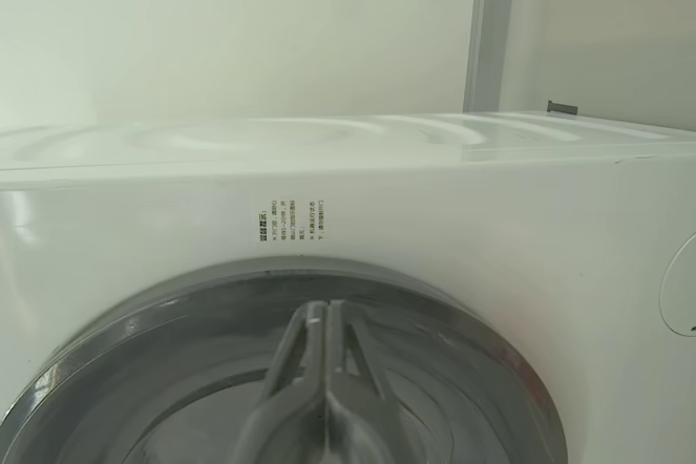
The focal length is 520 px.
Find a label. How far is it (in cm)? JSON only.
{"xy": [289, 220], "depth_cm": 38.6}
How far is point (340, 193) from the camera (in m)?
0.386
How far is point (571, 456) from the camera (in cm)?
51.3
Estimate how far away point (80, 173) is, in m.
0.361
